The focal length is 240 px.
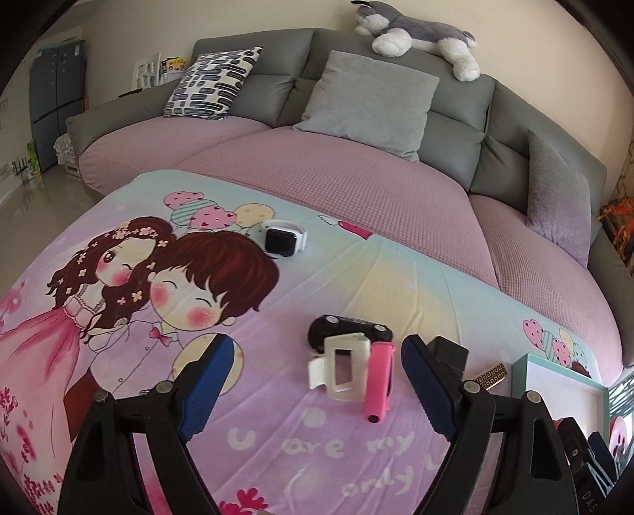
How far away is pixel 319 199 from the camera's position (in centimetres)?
40.9

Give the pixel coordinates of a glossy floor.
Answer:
(43, 201)

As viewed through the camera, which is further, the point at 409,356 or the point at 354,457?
the point at 354,457

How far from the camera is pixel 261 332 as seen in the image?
0.213 m

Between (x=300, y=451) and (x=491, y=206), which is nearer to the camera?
(x=300, y=451)

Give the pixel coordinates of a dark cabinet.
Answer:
[56,107]

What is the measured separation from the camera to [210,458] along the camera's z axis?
0.131m

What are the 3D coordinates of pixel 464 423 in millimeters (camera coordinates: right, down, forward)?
(45, 45, 53)

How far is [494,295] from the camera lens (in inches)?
11.77

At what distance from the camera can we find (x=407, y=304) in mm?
261

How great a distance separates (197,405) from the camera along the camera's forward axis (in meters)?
0.068

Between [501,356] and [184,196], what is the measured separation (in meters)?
0.508

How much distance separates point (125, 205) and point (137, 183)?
0.298ft

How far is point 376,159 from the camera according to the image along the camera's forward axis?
578mm

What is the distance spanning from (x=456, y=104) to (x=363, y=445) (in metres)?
1.032

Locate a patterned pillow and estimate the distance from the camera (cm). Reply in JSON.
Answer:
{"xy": [213, 82], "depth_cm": 68.0}

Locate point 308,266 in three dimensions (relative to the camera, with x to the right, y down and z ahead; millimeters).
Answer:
(-9, -7, 280)

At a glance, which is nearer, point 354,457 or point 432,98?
point 354,457

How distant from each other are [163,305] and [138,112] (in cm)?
127.0

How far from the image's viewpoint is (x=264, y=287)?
247 mm
